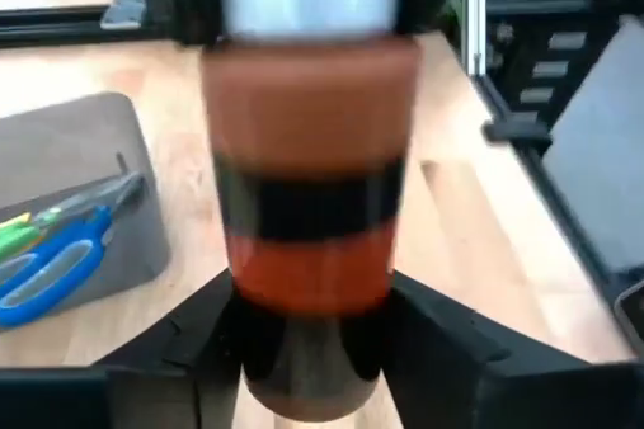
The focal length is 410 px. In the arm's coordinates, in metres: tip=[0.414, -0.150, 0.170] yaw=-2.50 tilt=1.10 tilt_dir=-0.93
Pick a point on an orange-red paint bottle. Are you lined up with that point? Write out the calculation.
Orange-red paint bottle: pixel (308, 213)
Spot straight below the gripper: (304, 277)
Error right in the picture: about -0.003 m
Error up in the picture: about -0.016 m (as if seen from straight overhead; perspective puts the point's pixel above the landing spot)
Picture right, in the arm's axes = (cos(yaw), sin(yaw)) = (cos(-2.50), sin(-2.50)) = (-0.801, -0.598)
Picture up, in the arm's axes = (-sin(yaw), cos(yaw)) = (0.598, -0.801)
Move = error right * picture right + error up * picture up = -0.003 * (-0.801, -0.598) + (-0.016) * (0.598, -0.801) = (-0.007, 0.015) m
Goal = tip + move = (0.414, -0.150) + (-0.007, 0.015) = (0.407, -0.135) m
Length of the move = sqrt((-0.007)^2 + 0.015^2) = 0.017 m
Lined up (within 0.02 m)? 0.017 < 0.02, so yes
